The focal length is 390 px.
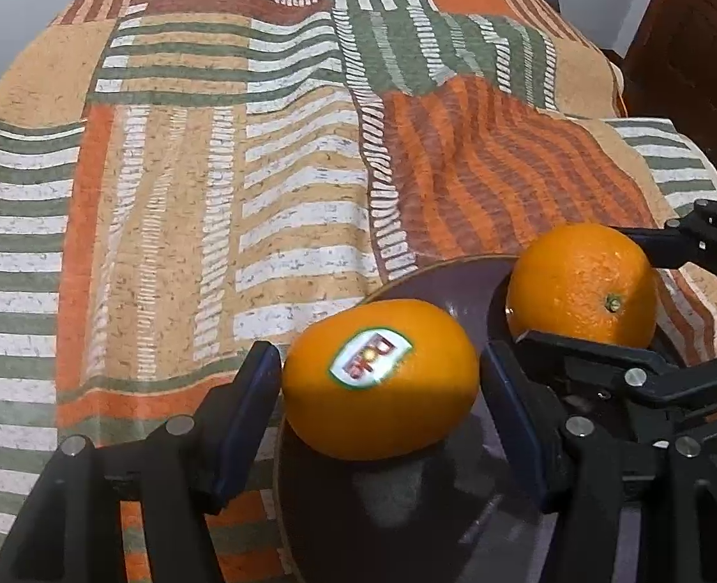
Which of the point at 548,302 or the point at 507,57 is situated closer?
the point at 548,302

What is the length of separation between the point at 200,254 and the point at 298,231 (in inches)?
2.26

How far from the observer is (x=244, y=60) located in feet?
0.848

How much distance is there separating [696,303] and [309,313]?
226mm

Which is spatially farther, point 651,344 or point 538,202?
point 538,202

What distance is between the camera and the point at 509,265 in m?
0.177

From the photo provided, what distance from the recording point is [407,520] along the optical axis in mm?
130

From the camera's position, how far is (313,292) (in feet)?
0.551

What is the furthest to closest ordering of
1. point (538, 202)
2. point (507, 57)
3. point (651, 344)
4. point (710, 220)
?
point (507, 57) → point (538, 202) → point (651, 344) → point (710, 220)

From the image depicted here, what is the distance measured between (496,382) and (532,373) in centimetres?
4.3

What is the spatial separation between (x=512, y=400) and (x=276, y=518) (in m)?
0.094

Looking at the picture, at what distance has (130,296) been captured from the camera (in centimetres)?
17.1

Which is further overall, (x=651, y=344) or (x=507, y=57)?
(x=507, y=57)

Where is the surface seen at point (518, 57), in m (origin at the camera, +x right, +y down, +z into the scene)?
(0.140, -0.203, 0.280)

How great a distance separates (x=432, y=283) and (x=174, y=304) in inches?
4.87

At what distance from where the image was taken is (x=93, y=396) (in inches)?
5.56

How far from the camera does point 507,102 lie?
271 mm

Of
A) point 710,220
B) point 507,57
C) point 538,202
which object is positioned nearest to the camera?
point 710,220

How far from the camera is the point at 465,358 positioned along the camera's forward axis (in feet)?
0.351

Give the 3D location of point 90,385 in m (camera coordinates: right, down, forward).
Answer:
(-0.121, 0.046, 0.144)

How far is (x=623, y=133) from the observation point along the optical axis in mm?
249

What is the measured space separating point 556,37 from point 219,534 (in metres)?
0.497

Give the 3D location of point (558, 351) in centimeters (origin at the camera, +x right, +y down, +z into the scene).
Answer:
(6.6, 2.2, 11.9)
